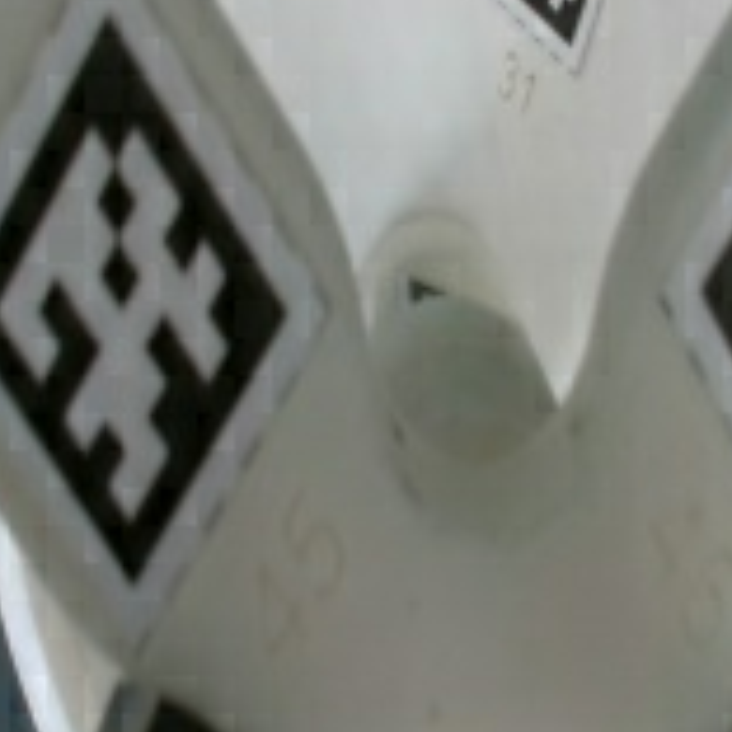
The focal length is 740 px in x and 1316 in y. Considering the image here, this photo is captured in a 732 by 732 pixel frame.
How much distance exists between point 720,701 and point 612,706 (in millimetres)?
10

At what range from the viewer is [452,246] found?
0.573 feet

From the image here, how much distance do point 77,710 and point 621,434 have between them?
6.43 inches

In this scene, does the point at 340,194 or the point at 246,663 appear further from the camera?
the point at 340,194

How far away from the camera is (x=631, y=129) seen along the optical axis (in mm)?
172

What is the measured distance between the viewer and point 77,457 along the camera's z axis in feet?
0.205

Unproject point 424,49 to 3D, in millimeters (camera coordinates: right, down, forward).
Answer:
(14, -41, 171)

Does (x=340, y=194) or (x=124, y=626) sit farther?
(x=340, y=194)

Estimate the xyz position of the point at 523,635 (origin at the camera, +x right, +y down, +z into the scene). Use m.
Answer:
(0.014, 0.014, 0.067)

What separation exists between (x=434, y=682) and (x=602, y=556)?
0.017 metres

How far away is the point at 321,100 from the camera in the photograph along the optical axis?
0.173 metres

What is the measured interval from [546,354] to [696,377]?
0.398 feet

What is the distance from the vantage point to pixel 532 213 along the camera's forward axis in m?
0.175

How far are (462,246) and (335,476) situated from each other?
0.383 feet

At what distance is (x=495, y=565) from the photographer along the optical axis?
65 millimetres

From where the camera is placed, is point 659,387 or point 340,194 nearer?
point 659,387

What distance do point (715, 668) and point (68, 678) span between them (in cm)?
16.2

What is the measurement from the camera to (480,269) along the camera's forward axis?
0.176 m

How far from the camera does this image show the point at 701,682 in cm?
6.7

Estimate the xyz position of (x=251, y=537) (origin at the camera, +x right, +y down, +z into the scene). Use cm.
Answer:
(-1.0, 0.8, 6.4)

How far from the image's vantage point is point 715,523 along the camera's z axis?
63mm
